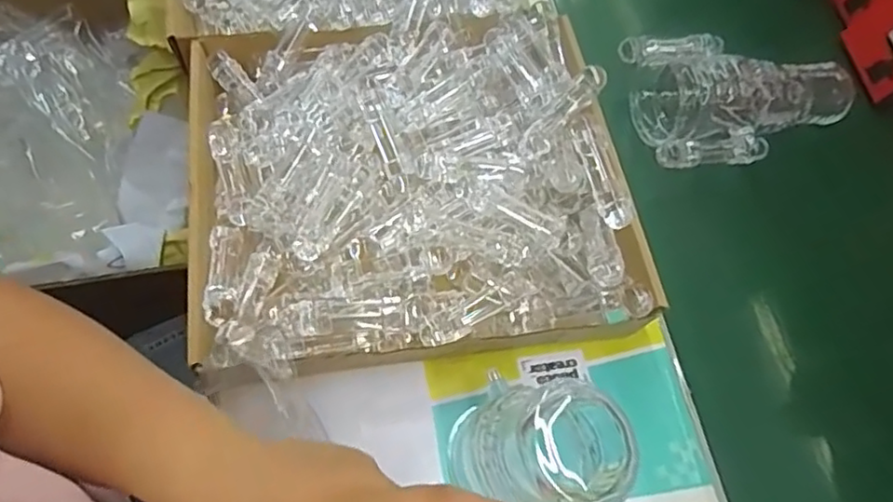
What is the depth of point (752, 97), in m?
0.509
